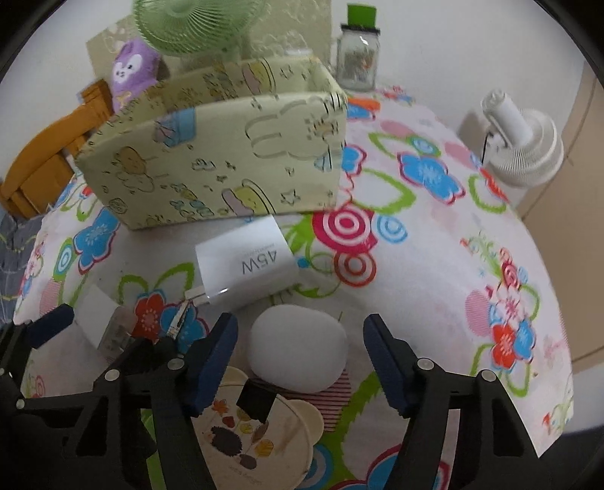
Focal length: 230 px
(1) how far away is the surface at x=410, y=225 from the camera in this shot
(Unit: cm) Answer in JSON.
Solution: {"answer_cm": 17.5}
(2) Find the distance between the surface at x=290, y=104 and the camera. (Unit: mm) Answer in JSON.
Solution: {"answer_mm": 100}
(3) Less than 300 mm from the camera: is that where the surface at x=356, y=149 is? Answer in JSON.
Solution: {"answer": true}
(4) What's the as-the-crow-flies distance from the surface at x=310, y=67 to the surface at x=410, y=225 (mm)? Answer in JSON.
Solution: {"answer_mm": 188}
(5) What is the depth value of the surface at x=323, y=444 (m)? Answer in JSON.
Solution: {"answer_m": 0.099}
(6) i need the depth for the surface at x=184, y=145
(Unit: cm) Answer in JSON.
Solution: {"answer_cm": 11.1}
